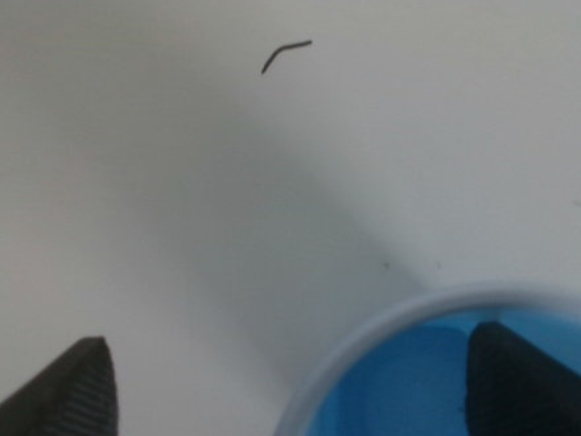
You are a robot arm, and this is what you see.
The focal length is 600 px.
Who's farther from the camera here, the surface at (57, 395) or the surface at (44, 168)? Tell me briefly.
=> The surface at (44, 168), it's more distant.
Range to the surface at (509, 309)? Tell me briefly.
=> Its depth is about 0.170 meters.
What's the range from the camera to the surface at (520, 155)? Tell me briefly.
=> Roughly 0.172 meters from the viewpoint.
Find the distance between the surface at (275, 225) and the camera. Tell me briefly.
=> It's about 0.173 meters away.
Find the real distance, not the image one, between the surface at (44, 168) and the surface at (520, 155). Tell me briefly.
=> 0.138 meters or so.
Work out how far the surface at (412, 221) is from the camera's viewpoint. Tell me briefly.
=> 0.172 meters from the camera.
